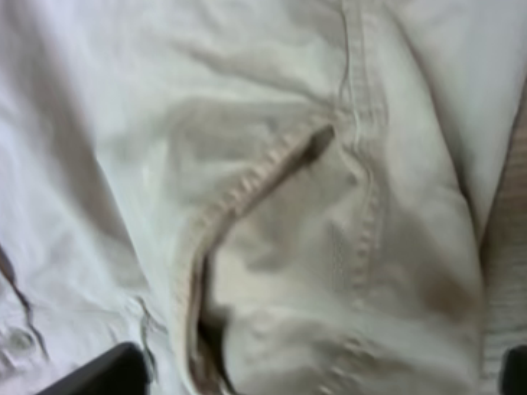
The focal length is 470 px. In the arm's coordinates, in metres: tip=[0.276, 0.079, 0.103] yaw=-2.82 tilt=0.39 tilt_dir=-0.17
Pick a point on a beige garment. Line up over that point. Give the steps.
Beige garment: at (191, 121)
Spot straight below the gripper: (400, 243)
Error right in the picture ≈ -0.110 m
Error up in the picture ≈ 0.037 m
Picture right, in the arm's axes = (cos(yaw), sin(yaw)) = (cos(-2.82), sin(-2.82)) = (-0.949, -0.316)
Picture up, in the arm's axes = (-sin(yaw), cos(yaw)) = (0.316, -0.949)
Move = error right × picture right + error up × picture up = -0.110 × (-0.949, -0.316) + 0.037 × (0.316, -0.949) = (0.116, 0.000) m
Goal = tip + move = (0.276, 0.079) + (0.116, 0.000) = (0.392, 0.079) m
Distance to move = √(0.116² + 0.000²) = 0.116 m
Already lined up (within 0.02 m)? 0.116 ≥ 0.02, so no
